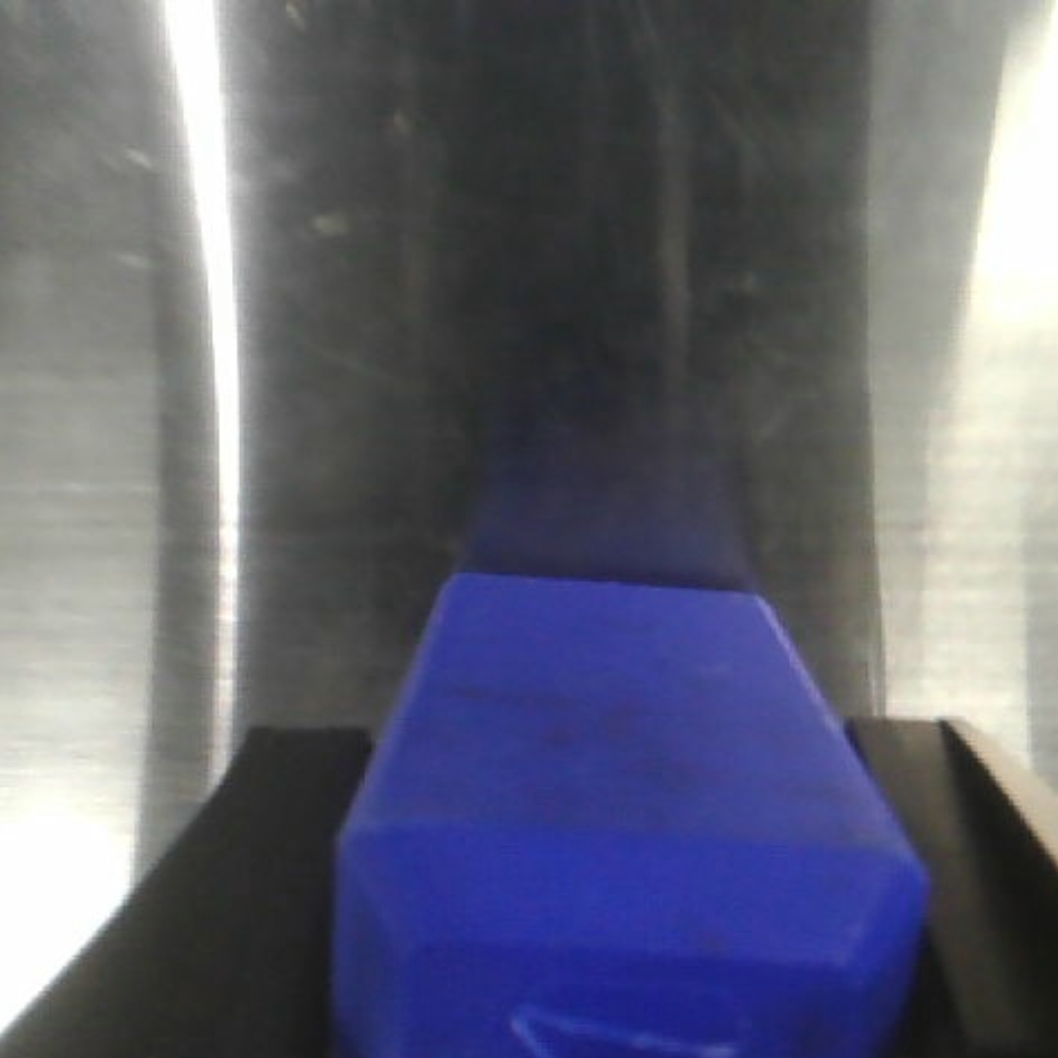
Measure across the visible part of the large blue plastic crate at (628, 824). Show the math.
True size ≈ 3.6 cm
Edge pixels: (345, 824), (895, 824)
Apparent size = 895 - 345 = 550 px
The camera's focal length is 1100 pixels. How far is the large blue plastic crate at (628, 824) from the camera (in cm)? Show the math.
Distance = focal length × true size / apparent size = 1100 × 3.6 / 550 = 7.2 cm
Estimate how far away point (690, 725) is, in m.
0.09
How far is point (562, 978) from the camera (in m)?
0.07
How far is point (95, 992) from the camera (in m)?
0.07
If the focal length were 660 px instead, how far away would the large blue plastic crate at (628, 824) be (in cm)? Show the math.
Distance = focal length × true size / apparent size = 660 × 3.6 / 550 = 4.3 cm
